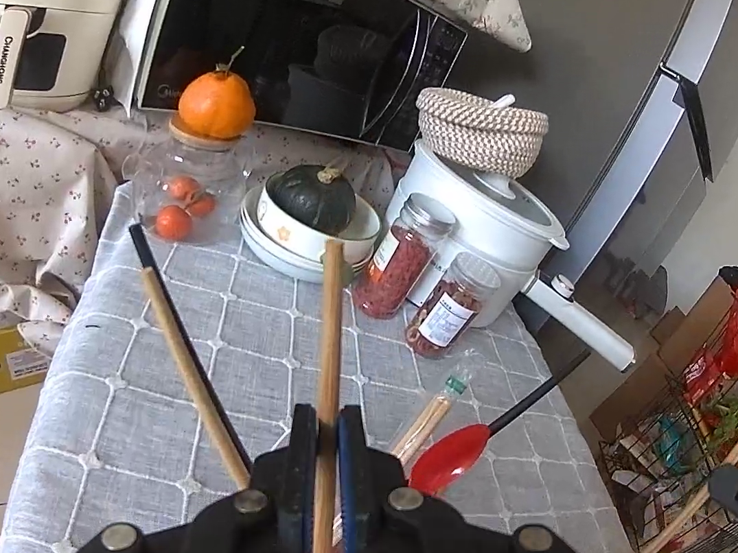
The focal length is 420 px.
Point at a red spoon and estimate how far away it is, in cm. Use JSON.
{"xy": [446, 457], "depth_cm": 17.5}
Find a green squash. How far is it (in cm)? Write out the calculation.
Position in the image: (314, 207)
Edge pixels: (274, 173), (354, 214)
Apparent size = √((354 − 274)² + (214 − 173)²) = 90 px
Actual size ≈ 10.5 cm
Distance from the camera = focal length × actual size / apparent size = 420 × 10.5 / 90 = 49.0 cm
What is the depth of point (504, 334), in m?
0.58
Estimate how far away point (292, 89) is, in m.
0.50
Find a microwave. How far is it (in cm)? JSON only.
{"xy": [305, 39], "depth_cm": 45.1}
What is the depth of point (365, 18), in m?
0.46
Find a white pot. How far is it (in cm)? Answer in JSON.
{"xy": [482, 217], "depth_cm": 43.4}
